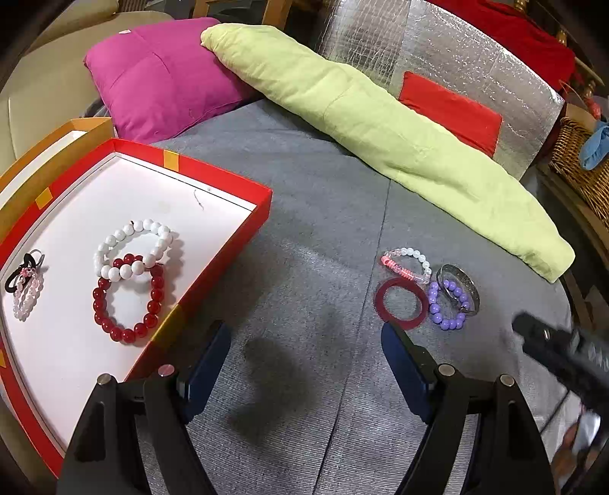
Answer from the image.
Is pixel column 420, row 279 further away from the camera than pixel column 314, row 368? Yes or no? yes
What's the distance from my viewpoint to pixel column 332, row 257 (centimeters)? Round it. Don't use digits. twenty centimetres
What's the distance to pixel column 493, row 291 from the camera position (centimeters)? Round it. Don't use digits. twenty-two centimetres
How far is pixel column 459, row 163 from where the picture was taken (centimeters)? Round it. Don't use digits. twenty-nine centimetres
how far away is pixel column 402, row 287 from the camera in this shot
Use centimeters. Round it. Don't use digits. nineteen centimetres
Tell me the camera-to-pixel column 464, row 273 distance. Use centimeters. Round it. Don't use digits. twenty-two centimetres
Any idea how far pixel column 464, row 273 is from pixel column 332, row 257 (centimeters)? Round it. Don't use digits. sixteen centimetres
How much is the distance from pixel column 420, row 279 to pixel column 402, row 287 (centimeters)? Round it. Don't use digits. two centimetres
